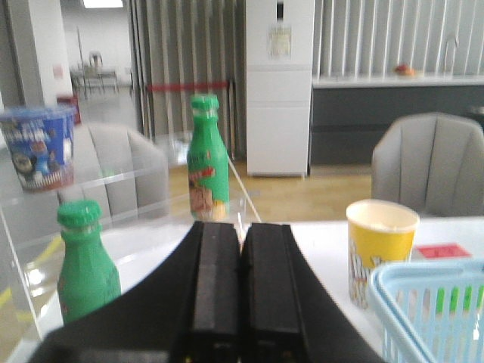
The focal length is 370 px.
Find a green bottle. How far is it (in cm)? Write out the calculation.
Position in the image: (207, 158)
Endpoints: (187, 158), (227, 157)
Size in the image = √((227 − 187)² + (158 − 157)²) = 40 px
Real size ≈ 6.3 cm
Depth = focal length × real size / size in the image = 370 × 6.3 / 40 = 58.3 cm
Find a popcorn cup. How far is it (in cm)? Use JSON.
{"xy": [375, 228], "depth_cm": 61.4}
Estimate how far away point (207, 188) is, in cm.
57.9
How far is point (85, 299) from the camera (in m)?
0.401
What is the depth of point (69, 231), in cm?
38.9
